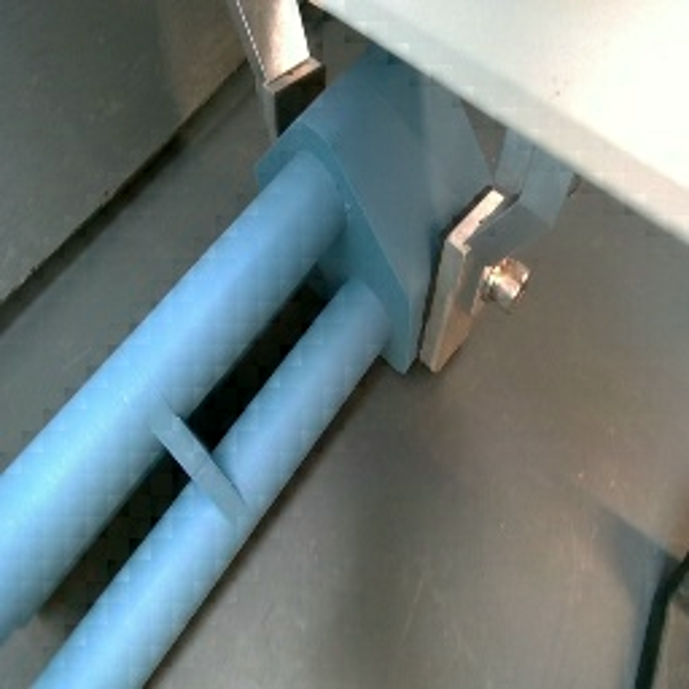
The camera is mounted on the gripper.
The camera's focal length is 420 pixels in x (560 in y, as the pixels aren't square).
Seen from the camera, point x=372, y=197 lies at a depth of 0.117 meters.
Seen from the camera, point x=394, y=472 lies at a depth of 0.127 meters.
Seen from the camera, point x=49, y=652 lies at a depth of 0.111 meters.
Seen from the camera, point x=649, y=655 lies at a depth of 0.104 meters.
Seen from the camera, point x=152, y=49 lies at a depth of 0.171 meters.
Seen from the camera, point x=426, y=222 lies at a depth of 0.124 meters.
